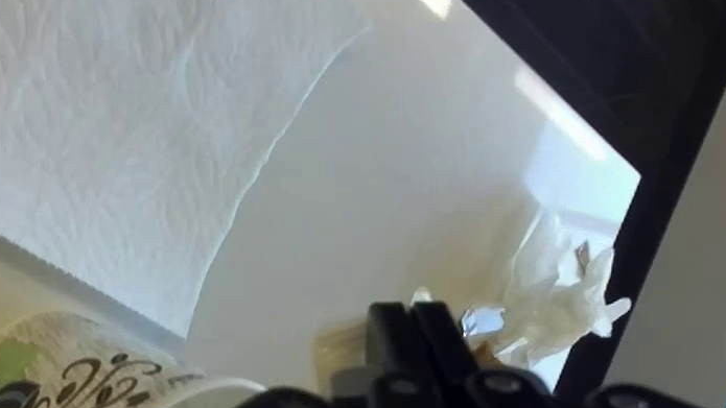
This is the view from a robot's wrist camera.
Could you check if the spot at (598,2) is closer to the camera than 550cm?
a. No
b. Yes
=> b.
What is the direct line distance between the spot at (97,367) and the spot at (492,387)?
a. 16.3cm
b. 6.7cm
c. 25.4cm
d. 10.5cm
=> a.
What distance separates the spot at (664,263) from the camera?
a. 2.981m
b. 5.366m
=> a.
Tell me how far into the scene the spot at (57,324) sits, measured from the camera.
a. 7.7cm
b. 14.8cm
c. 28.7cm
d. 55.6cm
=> c.
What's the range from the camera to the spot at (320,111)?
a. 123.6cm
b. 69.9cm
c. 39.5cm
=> c.
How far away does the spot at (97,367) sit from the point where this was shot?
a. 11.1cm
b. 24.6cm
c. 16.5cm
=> b.
